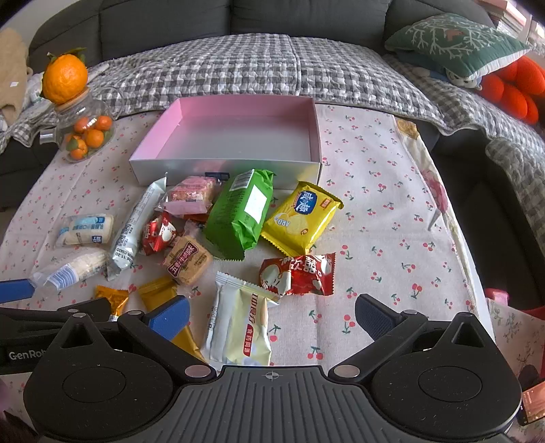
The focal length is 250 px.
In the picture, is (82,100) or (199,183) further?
(82,100)

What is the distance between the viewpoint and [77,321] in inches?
2.64

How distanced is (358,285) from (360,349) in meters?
0.064

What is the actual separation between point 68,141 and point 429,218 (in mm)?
632

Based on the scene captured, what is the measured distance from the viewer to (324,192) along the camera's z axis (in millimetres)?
280

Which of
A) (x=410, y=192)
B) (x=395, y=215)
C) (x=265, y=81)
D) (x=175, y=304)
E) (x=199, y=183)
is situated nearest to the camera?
(x=175, y=304)

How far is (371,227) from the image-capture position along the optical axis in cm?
28.2

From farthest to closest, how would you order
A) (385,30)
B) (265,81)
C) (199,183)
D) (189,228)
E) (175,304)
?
(385,30)
(265,81)
(199,183)
(189,228)
(175,304)

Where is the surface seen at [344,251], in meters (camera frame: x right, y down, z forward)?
(0.076, 0.017, 0.263)

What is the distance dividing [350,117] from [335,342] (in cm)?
39.4

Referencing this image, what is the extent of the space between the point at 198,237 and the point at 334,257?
0.132 metres

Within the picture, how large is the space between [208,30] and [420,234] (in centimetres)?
93.3

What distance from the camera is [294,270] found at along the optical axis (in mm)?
220

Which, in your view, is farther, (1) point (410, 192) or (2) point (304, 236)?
(1) point (410, 192)

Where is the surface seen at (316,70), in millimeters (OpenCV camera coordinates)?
(89, -337, 434)

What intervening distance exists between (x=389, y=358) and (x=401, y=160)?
382mm

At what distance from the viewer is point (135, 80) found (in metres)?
0.432

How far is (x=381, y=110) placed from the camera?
43.2cm

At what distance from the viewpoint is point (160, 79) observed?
423 mm

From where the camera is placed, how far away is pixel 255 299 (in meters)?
0.204

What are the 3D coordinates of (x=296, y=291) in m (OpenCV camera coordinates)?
(0.021, 0.051, 0.226)

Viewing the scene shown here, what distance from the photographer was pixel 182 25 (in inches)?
25.34

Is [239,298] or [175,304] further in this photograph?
[239,298]
